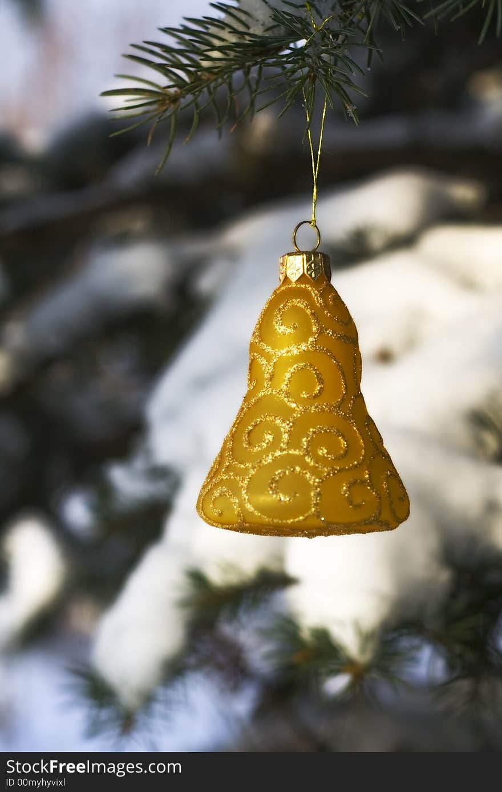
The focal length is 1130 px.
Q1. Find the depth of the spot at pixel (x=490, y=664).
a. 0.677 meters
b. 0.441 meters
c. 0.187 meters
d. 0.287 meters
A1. b

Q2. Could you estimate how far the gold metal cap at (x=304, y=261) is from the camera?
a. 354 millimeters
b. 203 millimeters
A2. a

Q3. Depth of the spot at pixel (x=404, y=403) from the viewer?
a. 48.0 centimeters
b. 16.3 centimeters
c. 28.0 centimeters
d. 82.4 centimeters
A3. a

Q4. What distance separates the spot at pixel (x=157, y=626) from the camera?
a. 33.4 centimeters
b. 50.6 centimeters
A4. b

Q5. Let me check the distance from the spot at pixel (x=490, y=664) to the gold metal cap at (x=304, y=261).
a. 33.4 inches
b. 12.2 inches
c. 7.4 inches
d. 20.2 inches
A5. c

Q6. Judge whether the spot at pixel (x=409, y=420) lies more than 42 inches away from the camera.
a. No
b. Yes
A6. a

